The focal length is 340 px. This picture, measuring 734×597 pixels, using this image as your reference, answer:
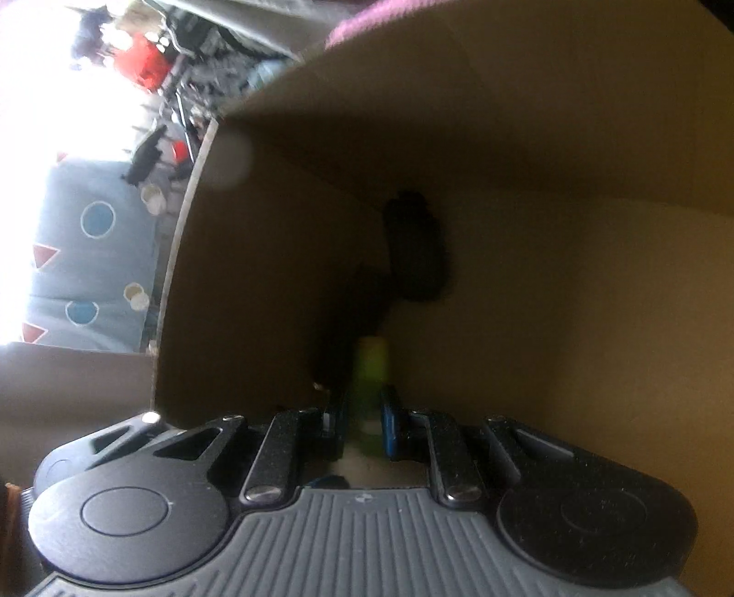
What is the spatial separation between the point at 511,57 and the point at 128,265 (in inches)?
77.76

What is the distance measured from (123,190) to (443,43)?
1.928 metres

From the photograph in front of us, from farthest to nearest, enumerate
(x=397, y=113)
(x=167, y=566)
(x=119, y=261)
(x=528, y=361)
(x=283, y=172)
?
(x=119, y=261)
(x=283, y=172)
(x=528, y=361)
(x=397, y=113)
(x=167, y=566)

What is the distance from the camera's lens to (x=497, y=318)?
0.484 feet

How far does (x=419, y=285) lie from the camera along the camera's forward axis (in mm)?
170

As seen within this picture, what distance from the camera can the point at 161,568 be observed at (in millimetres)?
34

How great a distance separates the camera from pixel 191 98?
3.342 feet

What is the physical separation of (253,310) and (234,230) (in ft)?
0.133

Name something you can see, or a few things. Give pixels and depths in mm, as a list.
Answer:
- slim green cylinder (370, 367): 165 mm
- brown cardboard box (550, 137): 94 mm

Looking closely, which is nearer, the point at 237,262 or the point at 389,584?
the point at 389,584

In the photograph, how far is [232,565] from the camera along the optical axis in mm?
39

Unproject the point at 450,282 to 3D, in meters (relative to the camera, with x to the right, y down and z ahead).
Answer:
(0.041, -0.015, 0.164)

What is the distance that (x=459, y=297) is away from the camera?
0.161 meters

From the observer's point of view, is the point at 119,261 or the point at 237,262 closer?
the point at 237,262

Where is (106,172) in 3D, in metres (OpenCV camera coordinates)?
(-1.346, -0.724, 1.272)

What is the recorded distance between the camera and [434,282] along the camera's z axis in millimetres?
164

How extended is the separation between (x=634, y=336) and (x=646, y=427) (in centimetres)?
3.8

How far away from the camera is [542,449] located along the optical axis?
0.238ft
